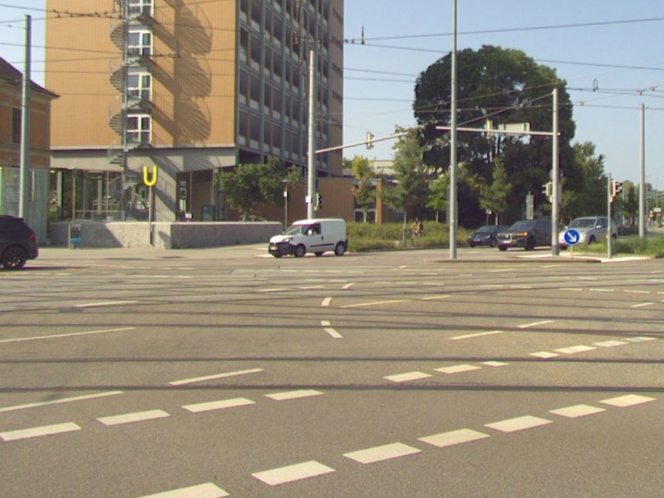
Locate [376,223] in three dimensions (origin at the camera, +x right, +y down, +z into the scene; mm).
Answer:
(3978, -2189, 66972)

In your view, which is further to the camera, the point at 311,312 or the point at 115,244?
the point at 115,244

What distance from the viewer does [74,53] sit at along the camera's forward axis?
67139 mm

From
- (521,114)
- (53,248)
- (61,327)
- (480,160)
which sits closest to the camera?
(61,327)

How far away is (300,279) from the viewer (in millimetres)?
21456

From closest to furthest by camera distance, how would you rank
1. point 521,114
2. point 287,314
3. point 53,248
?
point 287,314 → point 53,248 → point 521,114

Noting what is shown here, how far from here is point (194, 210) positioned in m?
69.7

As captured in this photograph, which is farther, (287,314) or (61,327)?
(287,314)

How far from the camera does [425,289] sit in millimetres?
18196

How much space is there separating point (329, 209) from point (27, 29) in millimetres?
36992

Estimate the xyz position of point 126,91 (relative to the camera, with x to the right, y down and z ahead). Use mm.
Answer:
(-17390, -13039, 64137)

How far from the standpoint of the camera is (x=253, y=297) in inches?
646

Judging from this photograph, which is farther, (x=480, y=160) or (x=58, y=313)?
(x=480, y=160)

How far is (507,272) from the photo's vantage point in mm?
24229

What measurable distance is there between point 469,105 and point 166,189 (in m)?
31.4

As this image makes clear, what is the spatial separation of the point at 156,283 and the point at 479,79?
6252 centimetres

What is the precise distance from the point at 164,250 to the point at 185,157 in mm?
25164

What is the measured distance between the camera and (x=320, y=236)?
1463 inches

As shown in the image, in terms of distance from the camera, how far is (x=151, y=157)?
66147 millimetres

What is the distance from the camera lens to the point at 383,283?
20.0 m

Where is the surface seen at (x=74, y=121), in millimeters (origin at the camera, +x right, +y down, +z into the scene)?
(-22685, -10991, 67293)

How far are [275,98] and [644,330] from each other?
67658mm

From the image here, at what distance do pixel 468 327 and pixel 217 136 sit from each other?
54890 mm
